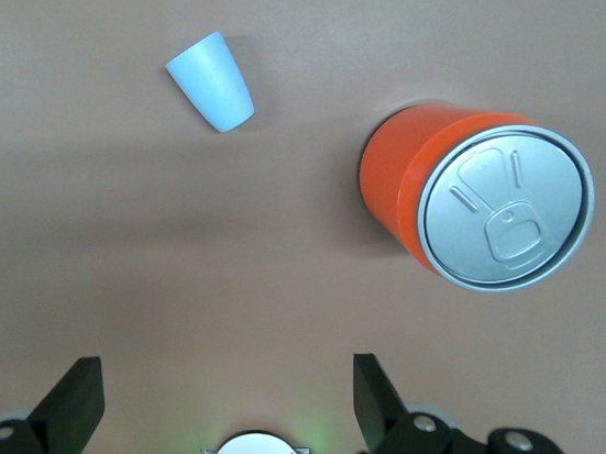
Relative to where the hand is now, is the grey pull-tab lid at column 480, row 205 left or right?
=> right
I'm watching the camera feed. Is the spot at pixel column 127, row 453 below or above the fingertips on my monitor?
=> below
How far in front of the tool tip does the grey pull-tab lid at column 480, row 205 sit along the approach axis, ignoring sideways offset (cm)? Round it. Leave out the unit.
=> 23
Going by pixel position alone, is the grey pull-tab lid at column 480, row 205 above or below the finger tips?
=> above
